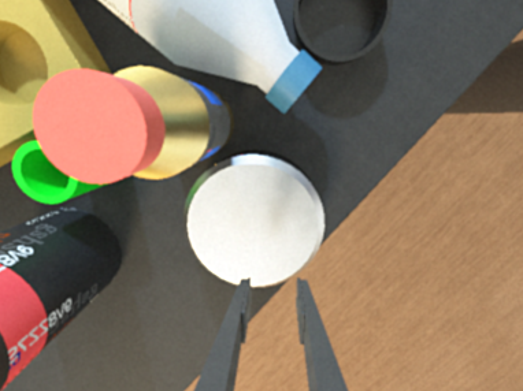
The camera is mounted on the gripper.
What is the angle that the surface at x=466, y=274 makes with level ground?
0°
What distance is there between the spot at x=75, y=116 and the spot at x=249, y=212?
10.2 cm
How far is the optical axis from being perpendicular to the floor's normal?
74°
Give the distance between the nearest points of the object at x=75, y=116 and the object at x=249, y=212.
0.6 cm
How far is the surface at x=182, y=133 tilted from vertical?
20°
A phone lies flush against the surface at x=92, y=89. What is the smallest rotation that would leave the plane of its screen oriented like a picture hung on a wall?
90°
